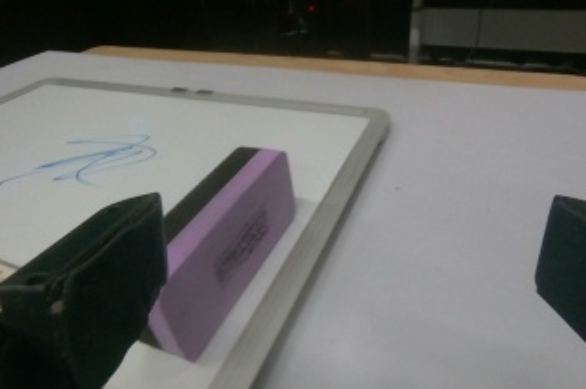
depth from camera for the eraser near column 226, row 224
Answer in millimetres. Number only. 183
Actual length of the eraser near column 226, row 224, please. Answer in millimetres. Number only. 107
